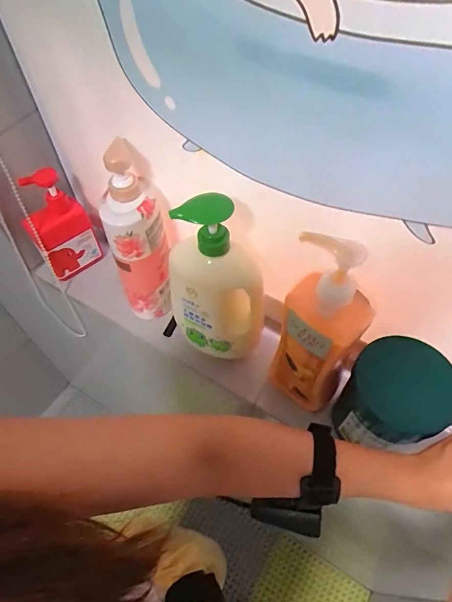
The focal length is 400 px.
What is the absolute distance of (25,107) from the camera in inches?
21.19

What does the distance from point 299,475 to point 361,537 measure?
1.02 metres

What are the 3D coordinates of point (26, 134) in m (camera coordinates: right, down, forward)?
(-0.306, -0.256, 0.611)

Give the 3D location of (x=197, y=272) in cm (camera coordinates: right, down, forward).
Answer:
(-3.3, -3.4, 46.5)

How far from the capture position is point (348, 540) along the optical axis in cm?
117.6

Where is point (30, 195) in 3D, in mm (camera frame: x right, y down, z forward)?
(-282, -152, 575)

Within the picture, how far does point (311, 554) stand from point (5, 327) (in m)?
1.14

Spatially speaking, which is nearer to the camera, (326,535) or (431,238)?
(431,238)

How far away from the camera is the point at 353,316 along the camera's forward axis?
1.305ft

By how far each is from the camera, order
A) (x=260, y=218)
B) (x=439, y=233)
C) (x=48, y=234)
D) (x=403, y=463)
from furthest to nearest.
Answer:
(x=48, y=234) > (x=260, y=218) > (x=403, y=463) > (x=439, y=233)

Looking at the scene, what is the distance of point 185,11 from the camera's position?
289 mm

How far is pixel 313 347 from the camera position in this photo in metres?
0.43

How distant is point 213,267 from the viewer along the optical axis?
459 mm

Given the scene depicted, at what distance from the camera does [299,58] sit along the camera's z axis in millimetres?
285

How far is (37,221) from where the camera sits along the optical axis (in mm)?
608

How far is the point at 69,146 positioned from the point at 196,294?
69.2cm

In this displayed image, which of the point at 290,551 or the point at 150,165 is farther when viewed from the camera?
the point at 290,551

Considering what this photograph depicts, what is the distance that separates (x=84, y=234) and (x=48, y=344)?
737 millimetres

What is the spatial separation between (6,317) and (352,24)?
1.16m

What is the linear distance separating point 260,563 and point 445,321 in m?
1.13

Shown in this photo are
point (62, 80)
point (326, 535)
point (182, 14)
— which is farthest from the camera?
point (326, 535)

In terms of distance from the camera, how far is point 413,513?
1145mm

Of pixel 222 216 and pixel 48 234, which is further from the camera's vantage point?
pixel 48 234
